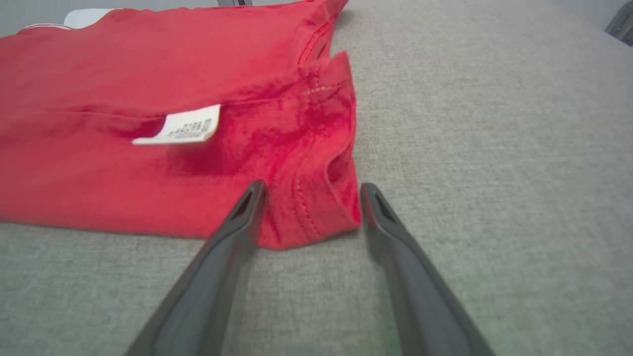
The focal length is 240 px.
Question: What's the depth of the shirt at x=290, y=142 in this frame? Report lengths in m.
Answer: It's about 0.115m away.

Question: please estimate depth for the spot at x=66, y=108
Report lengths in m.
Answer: The camera is 0.130m from the spot at x=66, y=108.

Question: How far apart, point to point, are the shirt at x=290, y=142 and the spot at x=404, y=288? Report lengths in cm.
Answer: Roughly 7.9cm.

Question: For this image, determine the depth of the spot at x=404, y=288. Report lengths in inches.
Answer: About 2.7in from the camera.

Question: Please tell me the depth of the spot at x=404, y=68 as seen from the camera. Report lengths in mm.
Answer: Approximately 155mm.

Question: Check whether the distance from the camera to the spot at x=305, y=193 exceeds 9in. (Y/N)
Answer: N

